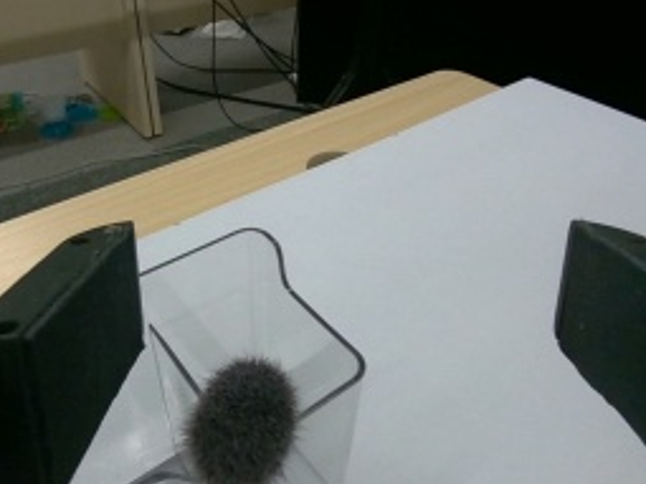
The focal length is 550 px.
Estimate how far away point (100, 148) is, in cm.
178.2
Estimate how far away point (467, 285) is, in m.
0.319
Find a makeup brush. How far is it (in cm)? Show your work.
Position in the image: (241, 421)
Edges: (195, 405), (288, 451)
Size in pixels = √((288 − 195)² + (451 − 405)²) = 104 px
Real size ≈ 2.0 cm
Depth = focal length × real size / size in pixels = 550 × 2.0 / 104 = 10.6 cm
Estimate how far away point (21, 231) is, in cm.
37.3
